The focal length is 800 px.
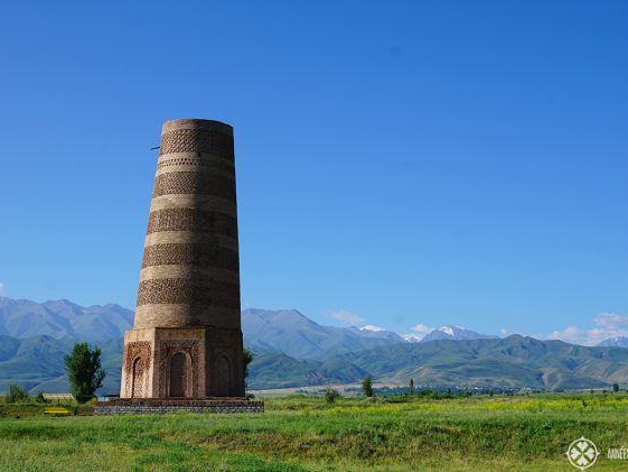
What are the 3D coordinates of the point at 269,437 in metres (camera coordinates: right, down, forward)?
(-1.81, 8.16, 32.51)

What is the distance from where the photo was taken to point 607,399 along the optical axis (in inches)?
2335

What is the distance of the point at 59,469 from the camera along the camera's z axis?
24.5 meters

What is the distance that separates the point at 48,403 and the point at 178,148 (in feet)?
73.6

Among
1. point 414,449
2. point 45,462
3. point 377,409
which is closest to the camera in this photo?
point 45,462

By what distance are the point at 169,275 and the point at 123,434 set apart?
16731 mm

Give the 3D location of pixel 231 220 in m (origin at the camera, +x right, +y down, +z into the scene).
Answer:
(-5.41, -1.02, 52.47)

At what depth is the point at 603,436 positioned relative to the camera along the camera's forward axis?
3315 centimetres

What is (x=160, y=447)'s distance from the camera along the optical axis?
101ft

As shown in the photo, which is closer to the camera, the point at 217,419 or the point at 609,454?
the point at 609,454

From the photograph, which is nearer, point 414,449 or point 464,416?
point 414,449

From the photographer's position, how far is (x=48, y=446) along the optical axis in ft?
101

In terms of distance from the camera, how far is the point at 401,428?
33.8 meters

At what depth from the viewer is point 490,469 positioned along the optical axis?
92.8 feet

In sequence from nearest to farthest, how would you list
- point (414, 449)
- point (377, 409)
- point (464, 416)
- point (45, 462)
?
point (45, 462), point (414, 449), point (464, 416), point (377, 409)

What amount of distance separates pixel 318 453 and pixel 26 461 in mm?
10645

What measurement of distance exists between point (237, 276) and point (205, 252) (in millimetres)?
3479

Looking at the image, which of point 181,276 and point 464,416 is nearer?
point 464,416

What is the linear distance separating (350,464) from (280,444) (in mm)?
3722

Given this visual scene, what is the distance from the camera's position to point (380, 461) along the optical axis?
3030 cm

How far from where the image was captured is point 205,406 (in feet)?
149

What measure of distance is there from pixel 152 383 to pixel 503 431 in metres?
22.3

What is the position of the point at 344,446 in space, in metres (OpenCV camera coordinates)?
(1.19, 8.27, 31.56)
